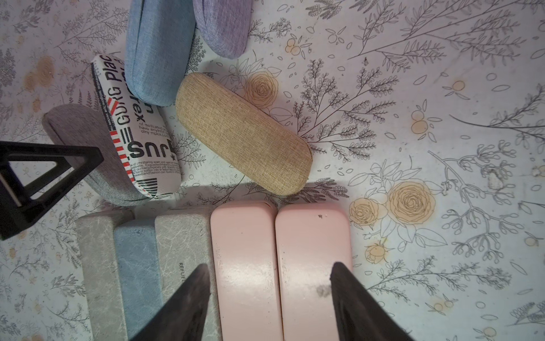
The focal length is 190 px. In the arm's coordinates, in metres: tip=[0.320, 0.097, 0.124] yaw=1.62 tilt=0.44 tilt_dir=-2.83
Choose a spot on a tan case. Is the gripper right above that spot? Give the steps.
Tan case: pixel (245, 135)
Spot straight below the gripper: (282, 222)
Offset right in the image ≈ -0.036 m
Offset up in the image ≈ 0.077 m
Image right, in the arm's axes = (cos(yaw), sin(yaw)) = (cos(1.62), sin(1.62)) = (-0.049, 0.999)
Image up, in the arm's axes = (-sin(yaw), cos(yaw)) = (-0.999, -0.049)
Move = offset right × image right + offset up × image up = -0.036 × (-0.049, 0.999) + 0.077 × (-0.999, -0.049) = (-0.075, -0.040) m
Goal = tip + move = (0.320, 0.097) + (-0.075, -0.040) = (0.245, 0.057) m
Distance to move = √((-0.075)² + (-0.040)²) = 0.085 m
Lined up (within 0.02 m)? 0.085 ≥ 0.02, so no
